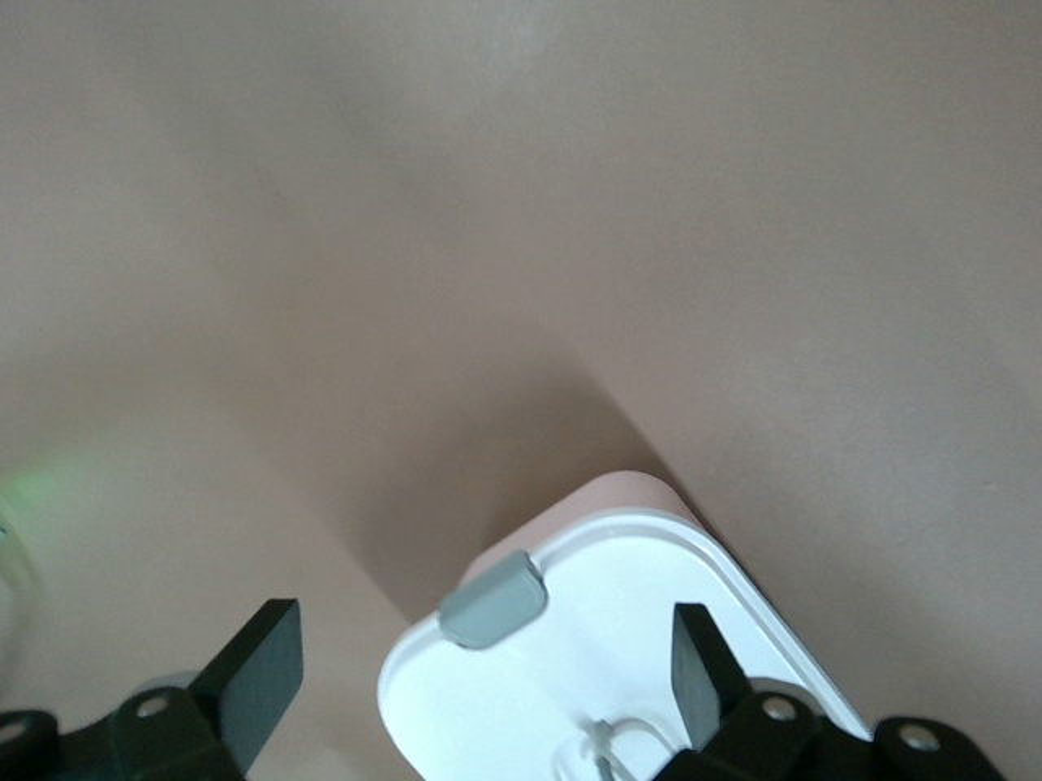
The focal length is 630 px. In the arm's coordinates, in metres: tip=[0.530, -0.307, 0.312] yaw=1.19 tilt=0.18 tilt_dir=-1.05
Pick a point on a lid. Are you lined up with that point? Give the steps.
Lid: at (652, 653)
Spot straight below the gripper: (559, 383)
Gap right in the picture ≈ 0.058 m
Gap up in the picture ≈ -0.119 m
Picture right, in the arm's axes = (cos(yaw), sin(yaw)) = (cos(1.19), sin(1.19)) = (0.372, 0.928)
Picture up, in the arm's axes = (-sin(yaw), cos(yaw)) = (-0.928, 0.372)
Move = gap right * picture right + gap up * picture up = 0.058 * (0.372, 0.928) + (-0.119) * (-0.928, 0.372) = (0.132, 0.010) m
New position = tip + move = (0.530, -0.307) + (0.132, 0.010) = (0.662, -0.297) m
Length of the move = sqrt(0.132^2 + 0.010^2) = 0.132 m
Lined up (within 0.02 m)? 0.132 >= 0.02, so no
